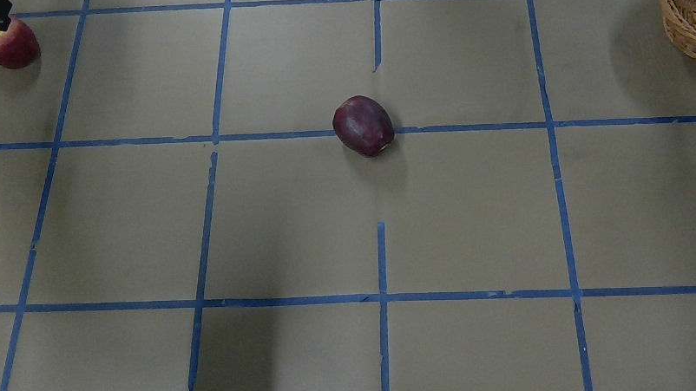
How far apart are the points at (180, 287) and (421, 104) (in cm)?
42.1
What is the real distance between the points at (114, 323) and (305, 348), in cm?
25.4
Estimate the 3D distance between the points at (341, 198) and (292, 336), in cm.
19.2
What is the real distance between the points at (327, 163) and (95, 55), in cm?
42.5
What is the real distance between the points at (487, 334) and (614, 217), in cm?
23.6
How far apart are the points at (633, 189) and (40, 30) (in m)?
0.944
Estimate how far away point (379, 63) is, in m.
0.932
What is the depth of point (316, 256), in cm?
81.5
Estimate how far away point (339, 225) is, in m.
0.830
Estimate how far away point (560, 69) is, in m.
0.911
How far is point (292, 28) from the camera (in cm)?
96.8
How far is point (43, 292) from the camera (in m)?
0.811
